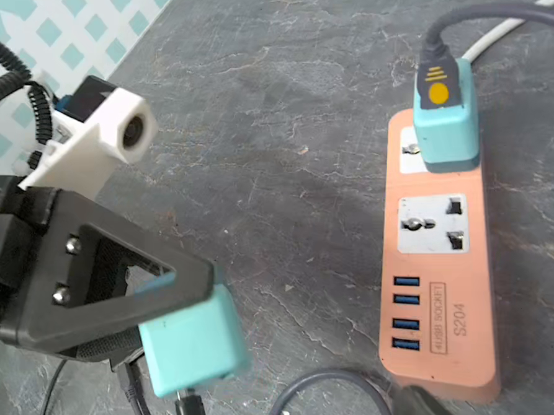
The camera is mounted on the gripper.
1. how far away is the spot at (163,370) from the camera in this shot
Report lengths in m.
0.163 meters
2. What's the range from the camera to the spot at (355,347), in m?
0.269 meters
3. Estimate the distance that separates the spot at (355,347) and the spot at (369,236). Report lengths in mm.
70 millimeters
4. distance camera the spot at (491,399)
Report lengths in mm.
230 millimeters
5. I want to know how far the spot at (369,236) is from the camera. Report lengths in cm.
30.2 centimeters
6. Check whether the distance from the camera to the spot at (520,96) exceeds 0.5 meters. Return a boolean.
false
